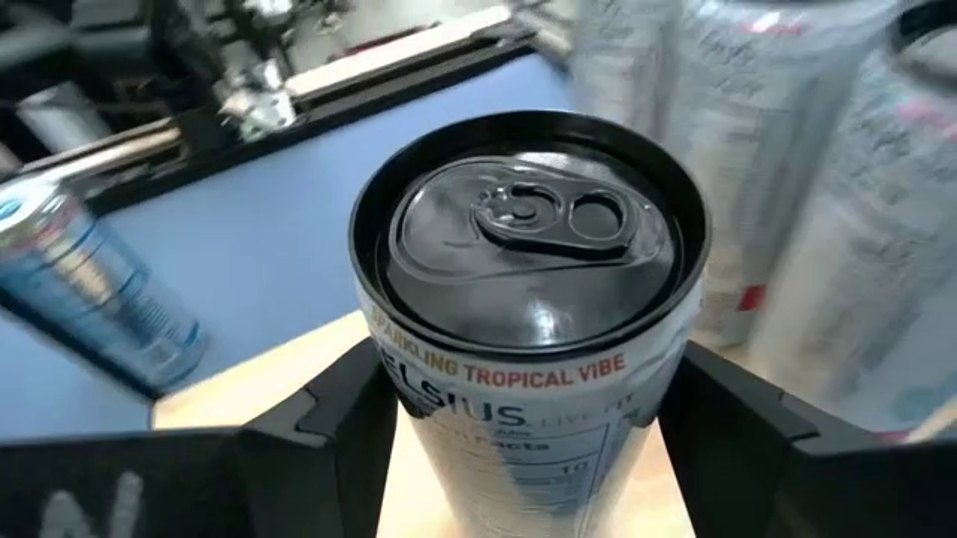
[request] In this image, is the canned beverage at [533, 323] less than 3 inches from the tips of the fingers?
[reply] yep
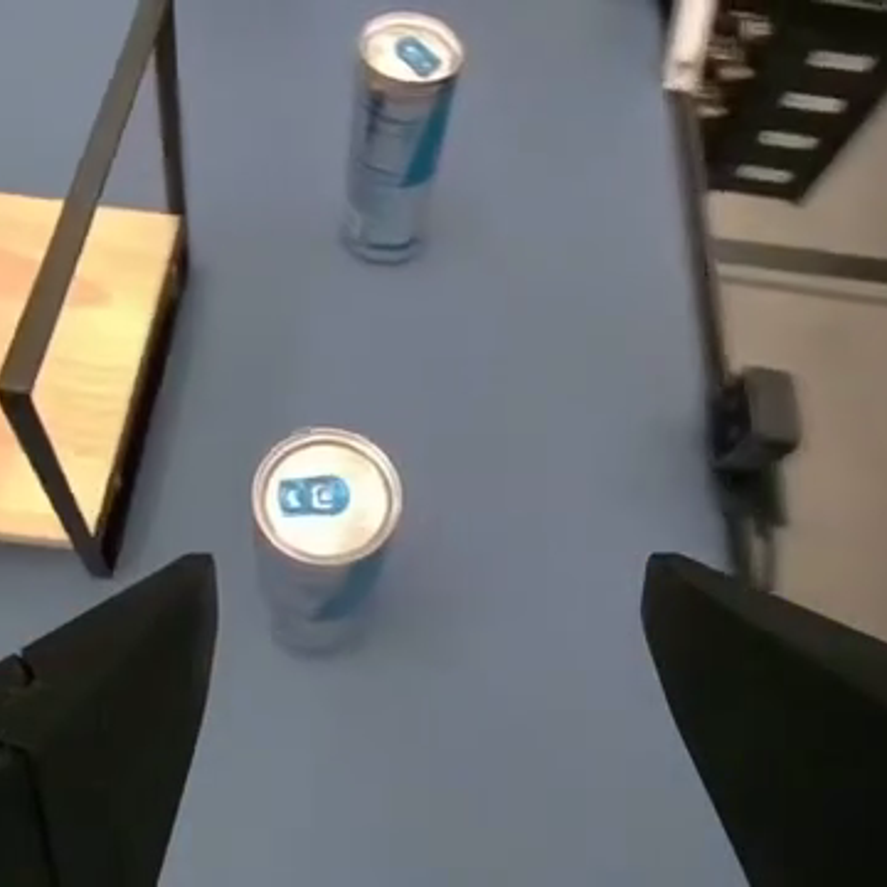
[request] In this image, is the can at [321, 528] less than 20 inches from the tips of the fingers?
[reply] yep
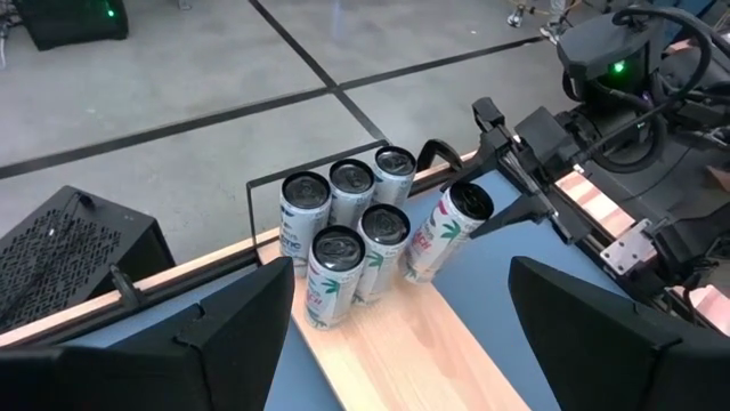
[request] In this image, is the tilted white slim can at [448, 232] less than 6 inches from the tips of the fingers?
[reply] nope
